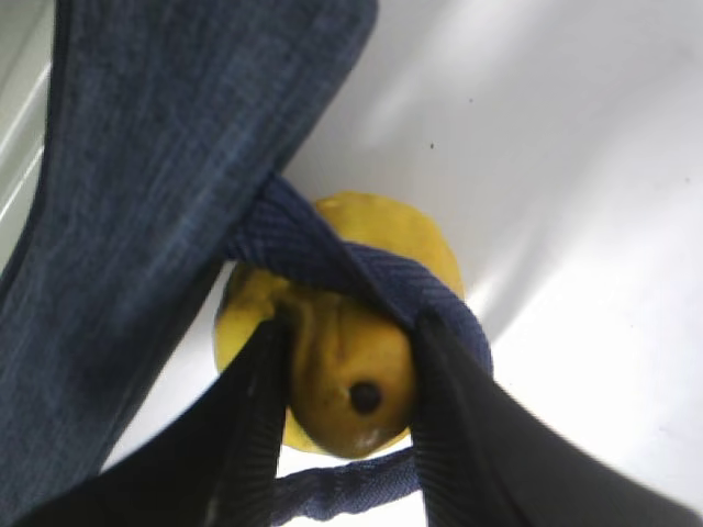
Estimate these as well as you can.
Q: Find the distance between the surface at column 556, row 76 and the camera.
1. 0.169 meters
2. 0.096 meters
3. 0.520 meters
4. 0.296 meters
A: 1. 0.169 meters
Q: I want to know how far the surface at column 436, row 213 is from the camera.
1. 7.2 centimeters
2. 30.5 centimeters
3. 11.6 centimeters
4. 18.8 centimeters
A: 4. 18.8 centimeters
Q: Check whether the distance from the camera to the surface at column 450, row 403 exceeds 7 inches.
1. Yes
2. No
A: 2. No
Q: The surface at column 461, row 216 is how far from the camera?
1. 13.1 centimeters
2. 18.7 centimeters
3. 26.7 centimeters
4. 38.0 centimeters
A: 2. 18.7 centimeters
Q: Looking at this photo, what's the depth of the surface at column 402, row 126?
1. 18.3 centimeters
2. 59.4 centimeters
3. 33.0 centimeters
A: 1. 18.3 centimeters
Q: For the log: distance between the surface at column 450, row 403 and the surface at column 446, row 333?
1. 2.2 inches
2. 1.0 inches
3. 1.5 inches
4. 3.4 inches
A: 2. 1.0 inches
